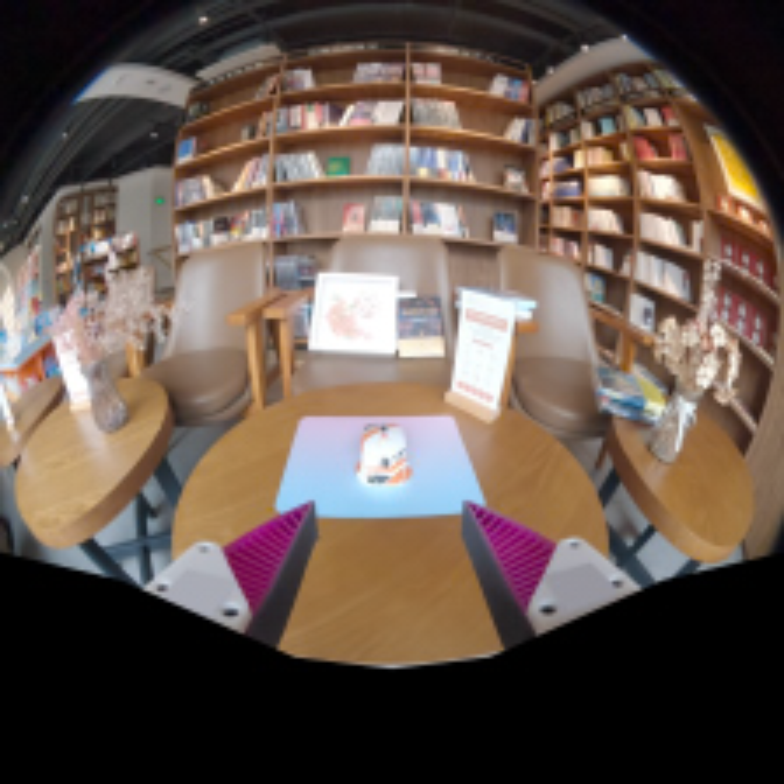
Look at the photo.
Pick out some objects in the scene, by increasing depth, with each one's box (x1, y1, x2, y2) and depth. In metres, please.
1. round wooden side table: [172, 385, 609, 665]; 0.260 m
2. pink and blue mousepad: [276, 416, 486, 518]; 0.444 m
3. white sign stand: [444, 290, 514, 424]; 0.495 m
4. book: [598, 364, 648, 410]; 0.569 m
5. brown leather chair: [140, 245, 280, 427]; 0.912 m
6. book: [399, 298, 444, 357]; 1.004 m
7. white framed picture: [308, 273, 399, 354]; 1.021 m
8. brown leather chair: [497, 245, 609, 441]; 1.036 m
9. brown leather chair: [294, 234, 455, 396]; 1.054 m
10. book: [326, 158, 350, 178]; 1.610 m
11. book: [343, 203, 364, 231]; 1.830 m

